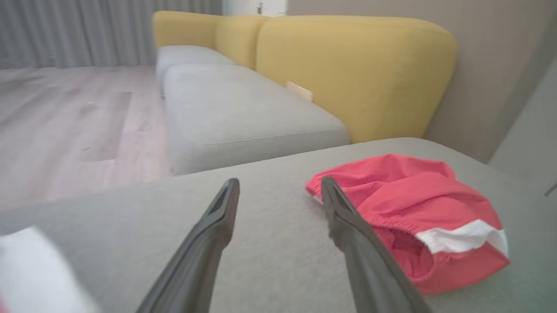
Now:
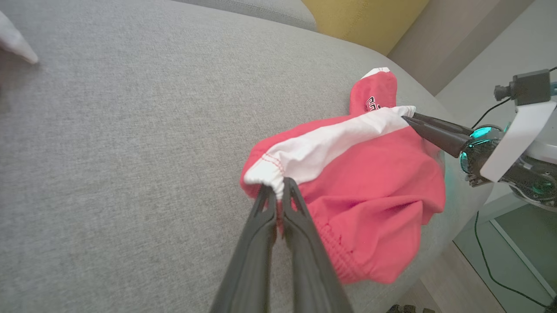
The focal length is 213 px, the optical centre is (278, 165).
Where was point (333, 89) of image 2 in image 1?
hidden
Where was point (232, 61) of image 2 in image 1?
[288, 251]
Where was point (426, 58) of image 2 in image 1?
[472, 123]
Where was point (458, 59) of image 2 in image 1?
[508, 114]
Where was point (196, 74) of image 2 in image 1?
[258, 292]
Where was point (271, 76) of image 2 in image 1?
[330, 256]
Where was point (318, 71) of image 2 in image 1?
hidden
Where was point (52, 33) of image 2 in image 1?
[128, 284]
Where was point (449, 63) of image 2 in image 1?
[500, 121]
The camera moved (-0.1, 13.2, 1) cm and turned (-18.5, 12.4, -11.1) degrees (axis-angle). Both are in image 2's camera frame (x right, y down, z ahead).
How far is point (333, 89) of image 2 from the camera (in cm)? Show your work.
Match in image 1: hidden, so can't triangulate
Depth ≈ 29.9 cm
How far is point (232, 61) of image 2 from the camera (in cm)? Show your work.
Match in image 1: (288, 251)
Lens distortion: small
With the camera's turn undone = (288, 251) rotated by (18.5, -12.4, 11.1) degrees = (233, 175)
Parallax in y = 175 - 61 = 114 px
Pixels from centre = 175 - 165 = 10 px
Depth = (focal length × move down - pixels from centre × move ahead) / parallax = (213 × 13.2 - 10 × 1) / 114 = (2811.6 - 10) / 114 = 2801.6 / 114 = 24.6 cm
